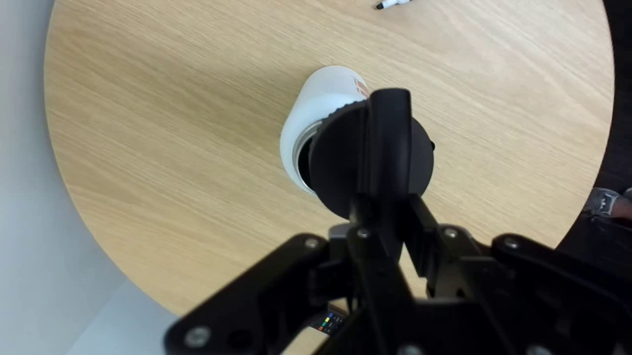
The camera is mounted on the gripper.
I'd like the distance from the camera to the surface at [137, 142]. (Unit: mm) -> About 506 millimeters.
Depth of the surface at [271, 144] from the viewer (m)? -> I'd estimate 0.502 meters.
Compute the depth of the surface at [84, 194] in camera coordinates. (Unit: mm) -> Its depth is about 544 millimeters.
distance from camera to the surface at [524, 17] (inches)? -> Roughly 16.8 inches.
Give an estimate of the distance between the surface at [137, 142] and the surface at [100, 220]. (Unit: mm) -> They're about 154 millimeters apart.
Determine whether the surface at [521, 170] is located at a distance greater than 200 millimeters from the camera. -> yes
